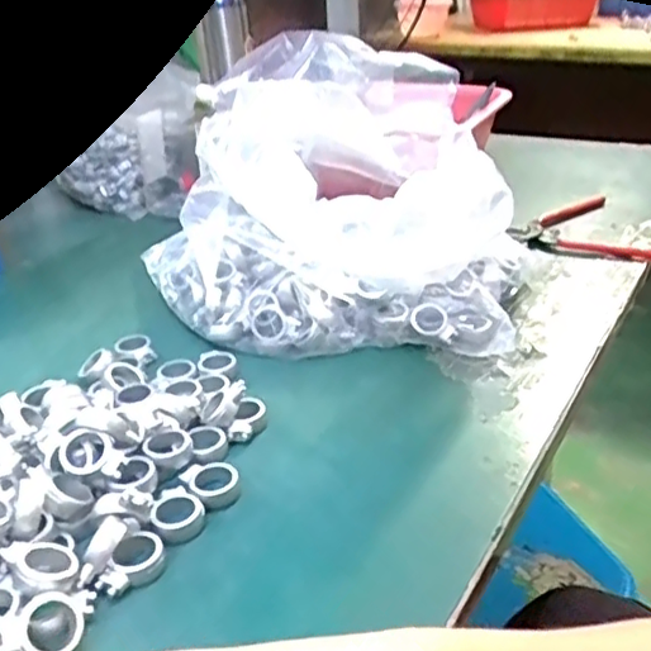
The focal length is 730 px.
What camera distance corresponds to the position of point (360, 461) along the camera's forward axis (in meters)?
0.399

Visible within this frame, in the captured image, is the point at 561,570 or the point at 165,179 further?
the point at 165,179

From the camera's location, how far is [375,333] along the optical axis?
19.55 inches

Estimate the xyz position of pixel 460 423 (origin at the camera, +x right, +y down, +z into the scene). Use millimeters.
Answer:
(77, 56, 413)

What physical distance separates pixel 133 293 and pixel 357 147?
22.2 centimetres

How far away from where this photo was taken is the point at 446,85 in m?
0.774

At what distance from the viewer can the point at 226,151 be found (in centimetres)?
49.1

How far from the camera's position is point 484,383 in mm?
447

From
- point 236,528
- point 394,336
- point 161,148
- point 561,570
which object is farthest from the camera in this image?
point 161,148

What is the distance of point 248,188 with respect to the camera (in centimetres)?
49.2

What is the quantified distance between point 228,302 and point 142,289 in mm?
111

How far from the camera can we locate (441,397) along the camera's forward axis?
0.440 meters

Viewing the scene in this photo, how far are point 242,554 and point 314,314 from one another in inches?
7.45

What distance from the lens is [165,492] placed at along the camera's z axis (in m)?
0.371

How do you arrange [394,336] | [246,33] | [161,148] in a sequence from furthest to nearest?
1. [246,33]
2. [161,148]
3. [394,336]

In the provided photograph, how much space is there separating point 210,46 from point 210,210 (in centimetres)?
46.2

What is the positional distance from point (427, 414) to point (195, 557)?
15.8 centimetres

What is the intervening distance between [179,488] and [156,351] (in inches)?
6.12

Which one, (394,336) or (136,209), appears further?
(136,209)

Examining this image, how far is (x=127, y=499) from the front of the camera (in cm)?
33.9

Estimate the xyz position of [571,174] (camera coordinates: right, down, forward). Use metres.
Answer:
(0.269, -0.165, 0.792)

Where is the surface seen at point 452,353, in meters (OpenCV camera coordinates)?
(0.085, 0.019, 0.483)

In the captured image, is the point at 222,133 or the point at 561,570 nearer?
the point at 222,133
